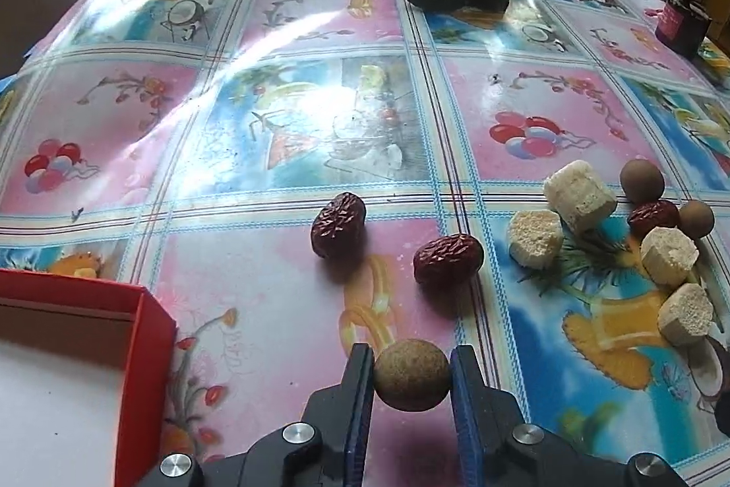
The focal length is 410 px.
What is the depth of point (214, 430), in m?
0.124
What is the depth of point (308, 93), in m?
0.226
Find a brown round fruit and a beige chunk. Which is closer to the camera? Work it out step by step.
Brown round fruit: pixel (413, 374), depth ≈ 10.8 cm
Beige chunk: pixel (669, 252), depth ≈ 16.0 cm
Comparison: 10.8 < 16.0
Answer: brown round fruit
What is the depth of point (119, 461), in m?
0.088
